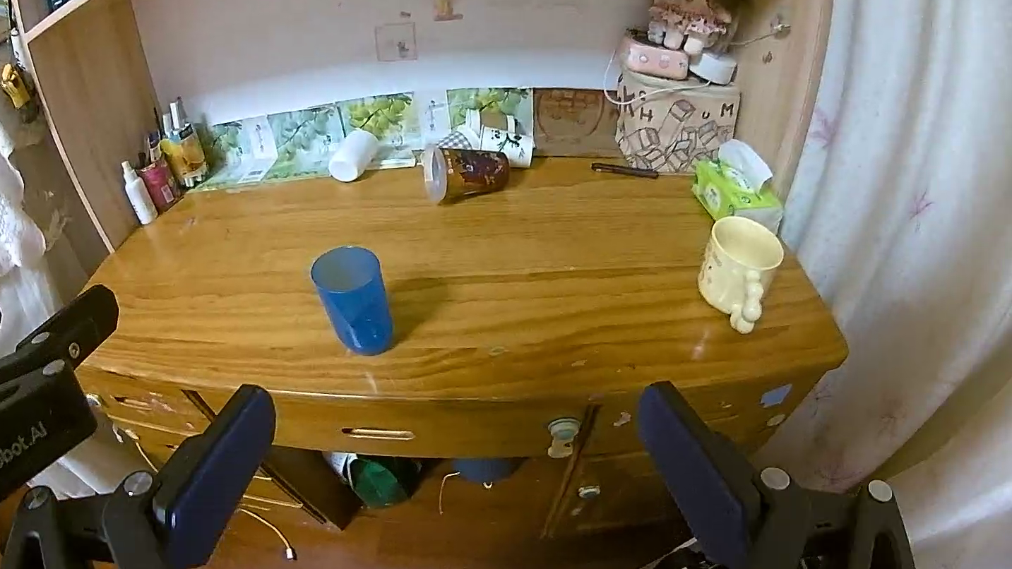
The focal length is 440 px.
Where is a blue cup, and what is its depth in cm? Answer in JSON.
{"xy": [347, 279], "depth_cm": 39.0}
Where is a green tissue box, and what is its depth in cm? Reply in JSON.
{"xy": [719, 187], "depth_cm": 53.8}
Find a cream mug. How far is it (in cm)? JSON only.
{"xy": [739, 273], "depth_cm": 39.5}
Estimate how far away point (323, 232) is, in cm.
62.6
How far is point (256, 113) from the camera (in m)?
0.790
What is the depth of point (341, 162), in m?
0.706
